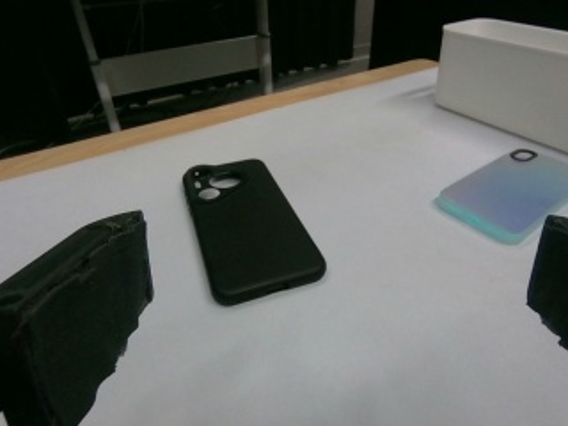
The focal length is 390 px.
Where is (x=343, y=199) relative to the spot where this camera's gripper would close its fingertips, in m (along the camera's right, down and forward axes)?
(0.036, -0.019, 0.219)

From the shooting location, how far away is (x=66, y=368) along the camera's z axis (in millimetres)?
63

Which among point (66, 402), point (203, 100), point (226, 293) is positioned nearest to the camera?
point (66, 402)

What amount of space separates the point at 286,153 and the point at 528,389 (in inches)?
11.31

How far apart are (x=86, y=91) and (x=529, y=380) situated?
211.5cm

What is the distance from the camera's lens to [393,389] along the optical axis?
195 mm

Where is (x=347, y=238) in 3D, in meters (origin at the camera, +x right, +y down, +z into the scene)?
(0.048, 0.019, 0.291)

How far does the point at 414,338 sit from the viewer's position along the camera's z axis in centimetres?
21.9

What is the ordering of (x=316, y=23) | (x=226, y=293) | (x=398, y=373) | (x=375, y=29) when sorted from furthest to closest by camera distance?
(x=316, y=23) > (x=375, y=29) > (x=226, y=293) > (x=398, y=373)

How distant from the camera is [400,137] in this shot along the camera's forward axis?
42.6 centimetres

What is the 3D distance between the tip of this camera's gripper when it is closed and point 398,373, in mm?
127

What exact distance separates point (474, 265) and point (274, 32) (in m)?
2.38

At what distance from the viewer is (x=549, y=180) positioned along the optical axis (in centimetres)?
33.3

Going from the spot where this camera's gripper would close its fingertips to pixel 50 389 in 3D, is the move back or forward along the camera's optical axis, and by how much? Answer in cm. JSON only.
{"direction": "back", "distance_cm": 5.3}

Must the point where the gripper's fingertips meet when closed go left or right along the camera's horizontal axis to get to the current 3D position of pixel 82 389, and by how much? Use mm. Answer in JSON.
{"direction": "left", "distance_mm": 49}

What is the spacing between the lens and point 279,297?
0.25 meters

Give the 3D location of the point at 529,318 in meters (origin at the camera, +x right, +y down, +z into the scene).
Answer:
(0.150, 0.064, 0.226)

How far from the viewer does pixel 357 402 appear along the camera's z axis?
0.627 ft

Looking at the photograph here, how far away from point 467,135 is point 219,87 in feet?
6.80

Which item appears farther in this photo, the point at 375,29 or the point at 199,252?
the point at 375,29

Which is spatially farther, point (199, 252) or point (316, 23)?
point (316, 23)

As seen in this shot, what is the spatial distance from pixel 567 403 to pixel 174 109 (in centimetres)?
216.8

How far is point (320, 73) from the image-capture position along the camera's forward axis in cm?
256.2

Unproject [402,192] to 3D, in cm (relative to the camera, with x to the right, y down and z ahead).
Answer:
(10.5, -1.8, 33.8)

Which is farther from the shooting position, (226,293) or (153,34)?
(153,34)

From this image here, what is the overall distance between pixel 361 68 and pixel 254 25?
902 millimetres

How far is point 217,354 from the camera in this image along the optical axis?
216 millimetres
